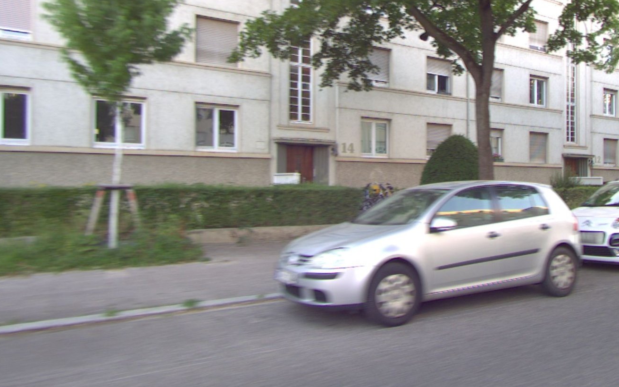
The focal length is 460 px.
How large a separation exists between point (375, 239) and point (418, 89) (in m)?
17.5

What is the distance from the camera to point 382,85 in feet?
65.8

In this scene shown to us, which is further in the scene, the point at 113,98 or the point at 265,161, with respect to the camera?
the point at 265,161

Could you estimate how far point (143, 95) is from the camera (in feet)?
53.2

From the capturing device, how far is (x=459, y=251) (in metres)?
5.02

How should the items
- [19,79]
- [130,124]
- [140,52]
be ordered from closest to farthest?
[140,52] → [19,79] → [130,124]

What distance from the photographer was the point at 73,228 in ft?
26.7

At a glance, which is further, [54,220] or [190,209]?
[190,209]

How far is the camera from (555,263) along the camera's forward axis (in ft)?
18.7

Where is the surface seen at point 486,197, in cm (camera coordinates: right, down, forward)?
(215, 4, 543)

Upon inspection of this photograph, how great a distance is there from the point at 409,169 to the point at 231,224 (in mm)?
12276

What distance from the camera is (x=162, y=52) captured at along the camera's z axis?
28.7 feet

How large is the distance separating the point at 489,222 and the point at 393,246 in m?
1.42

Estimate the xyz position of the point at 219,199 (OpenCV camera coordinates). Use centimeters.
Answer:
(-191, 13, 1036)

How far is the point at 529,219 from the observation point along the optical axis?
554 centimetres

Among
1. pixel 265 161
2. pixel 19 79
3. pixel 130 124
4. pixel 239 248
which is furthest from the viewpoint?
pixel 130 124

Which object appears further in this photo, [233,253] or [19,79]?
[19,79]

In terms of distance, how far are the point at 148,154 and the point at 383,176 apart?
31.1 feet

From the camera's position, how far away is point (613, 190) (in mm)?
9221

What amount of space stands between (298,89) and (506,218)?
14.6 m

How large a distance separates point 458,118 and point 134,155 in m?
14.5

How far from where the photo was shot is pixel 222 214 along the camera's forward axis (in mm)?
10414

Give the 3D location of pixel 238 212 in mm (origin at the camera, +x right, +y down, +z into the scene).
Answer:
(-1538, 401, 10575)
